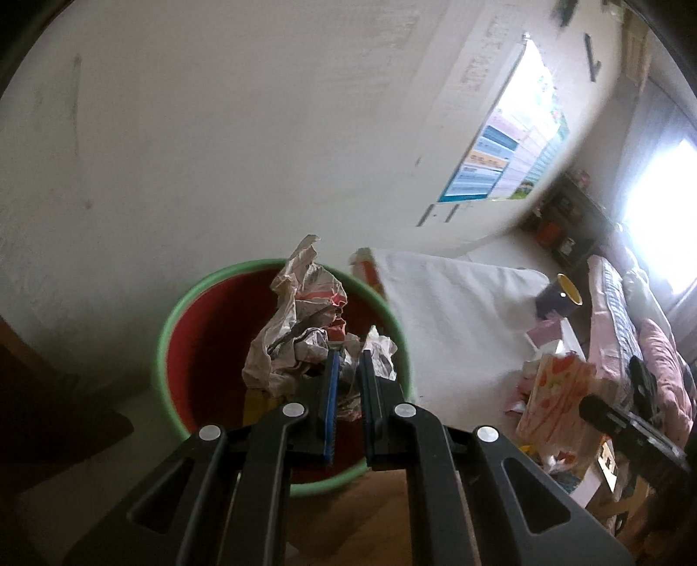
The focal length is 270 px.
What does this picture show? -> It shows a gripper with crumpled paper at a round, green-rimmed container in a cluttered, lived-in room.
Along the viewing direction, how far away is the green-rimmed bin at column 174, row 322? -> Roughly 200 millimetres
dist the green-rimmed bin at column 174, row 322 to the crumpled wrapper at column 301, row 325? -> Roughly 153 millimetres
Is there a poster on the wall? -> Yes, a colorful poster is on the wall.
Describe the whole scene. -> A dark gripper is held over a round container with a red inside and a green rim, with crumpled paper in or above it. To the right are a white surface, a dark mug-like cup and a clutter of items beside pink cushions or bedding. A pale, scuffed wall with a poster runs behind, and bright light comes through a window on the right.
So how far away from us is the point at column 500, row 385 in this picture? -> Roughly 316 millimetres
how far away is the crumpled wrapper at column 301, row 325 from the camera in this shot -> Roughly 124 millimetres
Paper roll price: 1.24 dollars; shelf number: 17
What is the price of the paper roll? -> The paper roll costs 1.24 dollars.
